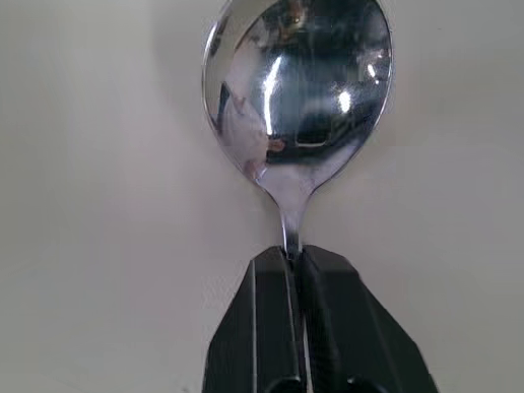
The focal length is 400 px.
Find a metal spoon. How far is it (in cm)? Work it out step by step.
Pixel: (300, 85)
Edges: (210, 32), (363, 143)
Span in pixels = sqrt((363 - 210)^2 + (143 - 32)^2) = 189 px
Actual span: about 4.6 cm
Distance = focal length * actual span / span in pixels = 400 * 4.6 / 189 = 9.7 cm
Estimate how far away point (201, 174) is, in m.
0.11
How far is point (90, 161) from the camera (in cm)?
11.7
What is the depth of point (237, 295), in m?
0.08
